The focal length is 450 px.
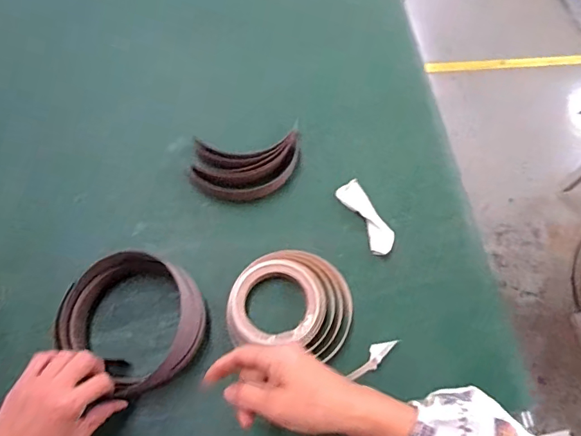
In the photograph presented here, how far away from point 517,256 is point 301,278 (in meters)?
1.384

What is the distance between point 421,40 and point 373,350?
7.539ft

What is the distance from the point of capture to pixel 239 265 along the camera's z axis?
1.851 feet

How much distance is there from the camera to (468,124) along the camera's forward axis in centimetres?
189.8

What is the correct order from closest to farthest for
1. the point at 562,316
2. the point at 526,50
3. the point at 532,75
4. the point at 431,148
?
the point at 431,148 → the point at 562,316 → the point at 532,75 → the point at 526,50

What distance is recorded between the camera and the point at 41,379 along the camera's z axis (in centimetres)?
42.8

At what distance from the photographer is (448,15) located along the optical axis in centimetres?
233.6

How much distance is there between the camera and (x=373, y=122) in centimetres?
67.8

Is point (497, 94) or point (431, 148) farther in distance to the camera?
point (497, 94)

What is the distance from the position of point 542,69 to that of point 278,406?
2020 millimetres

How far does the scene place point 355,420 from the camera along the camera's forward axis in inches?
14.02

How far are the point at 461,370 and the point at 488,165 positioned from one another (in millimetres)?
1422

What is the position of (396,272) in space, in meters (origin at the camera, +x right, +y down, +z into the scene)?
(0.138, 0.070, 0.570)

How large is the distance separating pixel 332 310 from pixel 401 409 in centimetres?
17.4

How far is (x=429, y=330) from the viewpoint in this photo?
54.0 centimetres

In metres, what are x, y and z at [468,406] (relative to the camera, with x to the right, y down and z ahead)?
(0.147, 0.156, 0.359)

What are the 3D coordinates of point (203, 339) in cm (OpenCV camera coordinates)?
(-10.1, 14.3, 53.4)

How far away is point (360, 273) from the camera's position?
1.879ft

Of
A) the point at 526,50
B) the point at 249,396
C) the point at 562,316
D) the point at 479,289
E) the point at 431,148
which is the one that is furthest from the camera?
the point at 526,50

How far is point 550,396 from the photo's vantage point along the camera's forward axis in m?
1.504

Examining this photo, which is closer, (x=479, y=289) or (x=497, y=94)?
(x=479, y=289)

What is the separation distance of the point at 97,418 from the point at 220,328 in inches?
5.81

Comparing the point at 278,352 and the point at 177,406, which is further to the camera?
the point at 177,406
